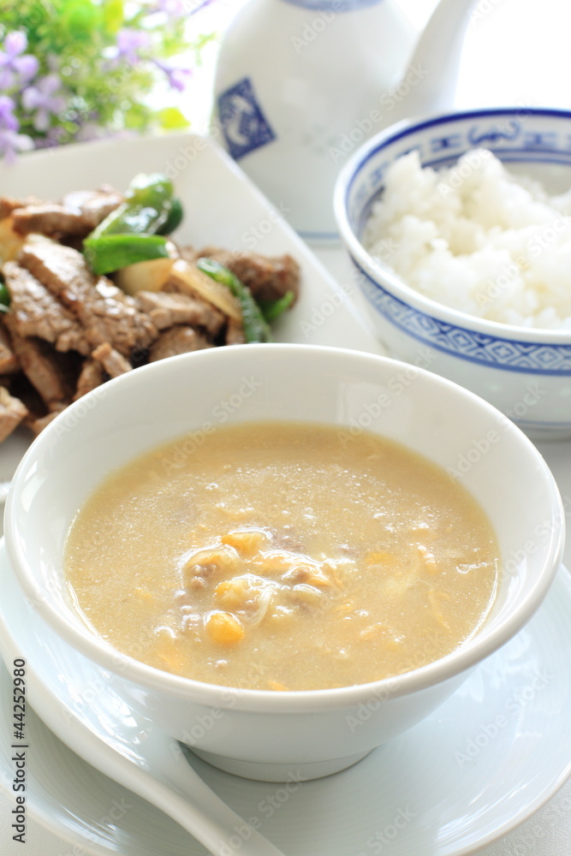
From the image, the width of the green chili pepper at (135, 226) is estimated at 23mm.
In this image, the depth of the corn soup is roughly 305mm.
The physical length of the corn soup comes to roughly 100mm.
The purple flower at (44, 101) measures 22mm across.
Straight-line distance, the green chili pepper at (135, 226) to the corn soup at (284, 559): 166mm.
The range from the camera to the green chili pepper at (135, 226) is 431mm.
From the look of it, the stir-fried beef strip at (88, 296) is 406mm from the camera.
